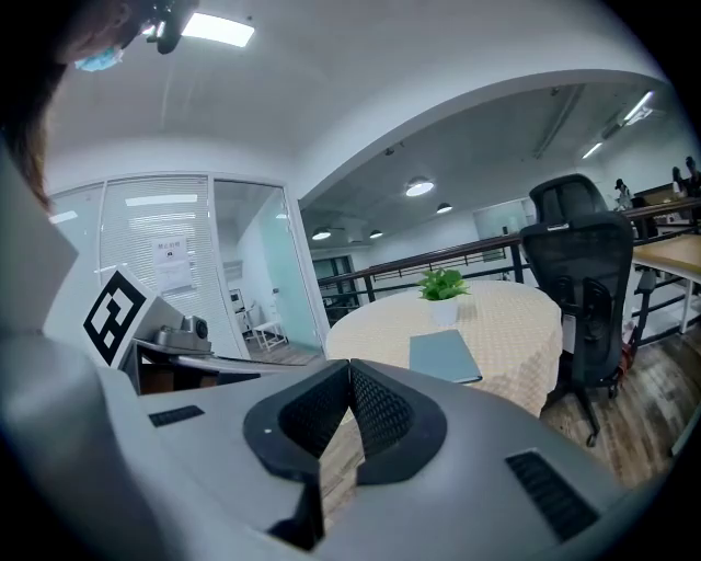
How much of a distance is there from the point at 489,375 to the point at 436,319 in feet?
0.989

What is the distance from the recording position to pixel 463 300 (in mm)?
671

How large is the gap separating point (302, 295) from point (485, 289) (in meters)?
1.927

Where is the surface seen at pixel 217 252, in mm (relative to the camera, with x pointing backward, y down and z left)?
(-1323, -259, 1260)

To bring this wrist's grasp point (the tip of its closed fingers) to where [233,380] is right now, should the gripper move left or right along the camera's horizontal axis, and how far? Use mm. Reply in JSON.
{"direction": "left", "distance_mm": 64}

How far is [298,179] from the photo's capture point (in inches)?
82.21

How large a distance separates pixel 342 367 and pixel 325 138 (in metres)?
2.404

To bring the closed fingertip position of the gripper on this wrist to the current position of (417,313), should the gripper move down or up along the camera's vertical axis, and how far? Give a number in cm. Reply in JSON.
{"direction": "down", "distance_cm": 10.2}

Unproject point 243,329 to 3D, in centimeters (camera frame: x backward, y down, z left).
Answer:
(-368.2, 125.9, 267.7)

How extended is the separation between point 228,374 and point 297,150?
2.865 meters

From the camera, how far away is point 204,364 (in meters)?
0.078

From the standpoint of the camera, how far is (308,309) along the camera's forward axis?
2096mm

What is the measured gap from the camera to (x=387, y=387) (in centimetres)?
7.1

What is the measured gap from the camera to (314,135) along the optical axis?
5.813ft

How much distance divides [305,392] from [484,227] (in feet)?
20.973

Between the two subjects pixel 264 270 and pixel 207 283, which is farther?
pixel 264 270

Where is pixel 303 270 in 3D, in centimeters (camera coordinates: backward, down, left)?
(-204.3, -12.1, 57.5)

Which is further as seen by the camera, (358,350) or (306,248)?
(306,248)

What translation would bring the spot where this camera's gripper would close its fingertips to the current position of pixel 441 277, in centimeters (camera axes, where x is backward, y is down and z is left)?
(-38.9, -5.9, -30.7)

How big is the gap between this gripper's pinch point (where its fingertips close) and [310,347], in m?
2.422

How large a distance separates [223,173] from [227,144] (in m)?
0.506

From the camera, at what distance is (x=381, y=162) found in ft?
9.818

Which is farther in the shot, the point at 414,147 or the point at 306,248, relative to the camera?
the point at 414,147

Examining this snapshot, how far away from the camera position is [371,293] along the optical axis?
175.6 cm

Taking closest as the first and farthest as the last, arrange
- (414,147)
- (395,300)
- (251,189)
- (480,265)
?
(395,300) → (251,189) → (414,147) → (480,265)

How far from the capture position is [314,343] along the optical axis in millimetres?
2170

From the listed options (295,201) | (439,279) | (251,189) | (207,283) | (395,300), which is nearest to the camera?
(439,279)
